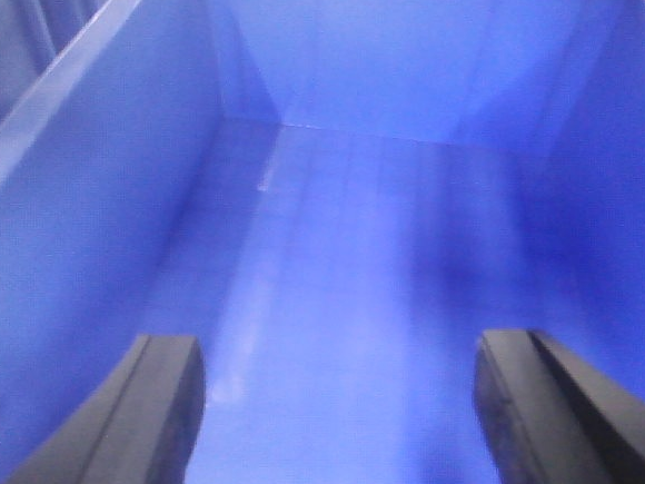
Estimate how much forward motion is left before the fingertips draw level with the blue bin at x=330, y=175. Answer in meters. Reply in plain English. Only counting the approach direction, the blue bin at x=330, y=175 is forward of the fingertip plane by 0.364 m.
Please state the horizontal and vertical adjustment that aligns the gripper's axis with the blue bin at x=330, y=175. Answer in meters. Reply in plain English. Aligning the claw with the blue bin at x=330, y=175 in the gripper's frame takes 0.003 m to the left and 0.067 m down.
